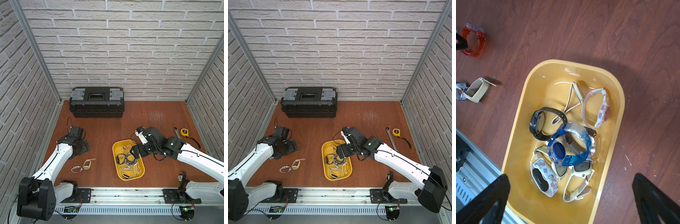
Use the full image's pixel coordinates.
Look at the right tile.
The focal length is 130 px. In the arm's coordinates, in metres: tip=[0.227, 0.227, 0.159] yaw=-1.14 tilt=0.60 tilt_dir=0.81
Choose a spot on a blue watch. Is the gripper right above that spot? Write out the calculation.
Blue watch: at (569, 145)
Spot straight below the gripper: (589, 150)
Gap right in the picture ≈ -0.039 m
Gap up in the picture ≈ 0.005 m
Picture right, in the arm's axes = (cos(yaw), sin(yaw)) = (cos(-1.14), sin(-1.14)) = (0.418, -0.909)
Picture up, in the arm's axes = (-sin(yaw), cos(yaw)) = (0.909, 0.418)
Move = gap right × picture right + gap up × picture up = -0.039 × (0.418, -0.909) + 0.005 × (0.909, 0.418) = (-0.012, 0.038) m
Goal = tip + move = (0.227, 0.227) + (-0.012, 0.038) = (0.215, 0.265) m
Length of the move = √((-0.012)² + 0.038²) = 0.040 m
Lined up (within 0.02 m)? 0.040 ≥ 0.02, so no
